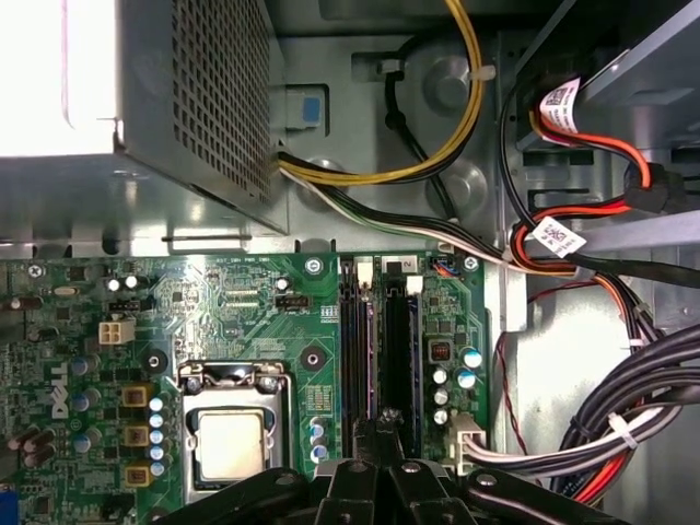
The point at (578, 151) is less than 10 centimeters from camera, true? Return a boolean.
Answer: False
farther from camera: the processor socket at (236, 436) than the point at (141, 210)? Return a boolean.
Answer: True
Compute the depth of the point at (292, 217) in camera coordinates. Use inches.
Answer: Estimated at 8.4 inches.
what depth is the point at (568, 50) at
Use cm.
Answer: Somewhere near 14.5 centimeters.
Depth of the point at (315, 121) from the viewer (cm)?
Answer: It's roughly 21.4 centimeters from the lens.
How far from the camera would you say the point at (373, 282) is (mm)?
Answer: Around 195 millimeters.
